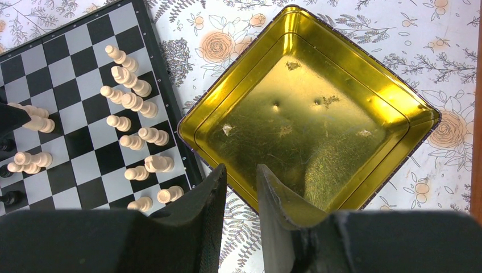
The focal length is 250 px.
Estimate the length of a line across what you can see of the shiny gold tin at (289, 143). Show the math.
Physical size ≈ 17.1 cm
Opposite edges: (241, 196), (369, 56)
Size in pixels = √((369 - 241)² + (196 - 56)²) = 190 px
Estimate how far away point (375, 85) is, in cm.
24.3
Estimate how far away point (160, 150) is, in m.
0.270
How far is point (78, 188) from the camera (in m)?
0.278
